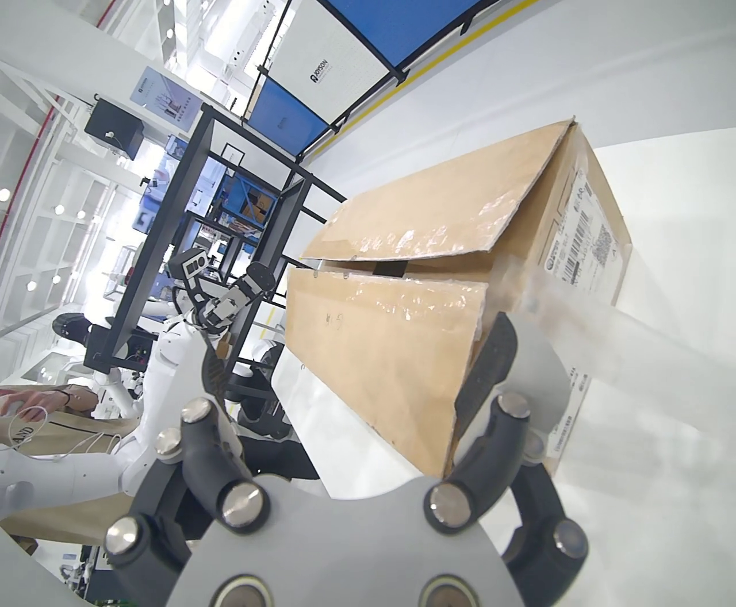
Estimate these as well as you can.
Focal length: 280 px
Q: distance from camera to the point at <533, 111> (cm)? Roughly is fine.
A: Around 116 cm.
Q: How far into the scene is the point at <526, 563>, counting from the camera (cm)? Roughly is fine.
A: 6 cm or so.
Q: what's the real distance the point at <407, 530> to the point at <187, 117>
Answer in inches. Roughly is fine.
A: About 164 in apart.
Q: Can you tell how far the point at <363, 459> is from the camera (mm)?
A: 443 mm or so.
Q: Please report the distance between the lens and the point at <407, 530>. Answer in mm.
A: 53 mm, roughly.
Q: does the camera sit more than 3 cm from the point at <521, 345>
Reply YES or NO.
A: YES
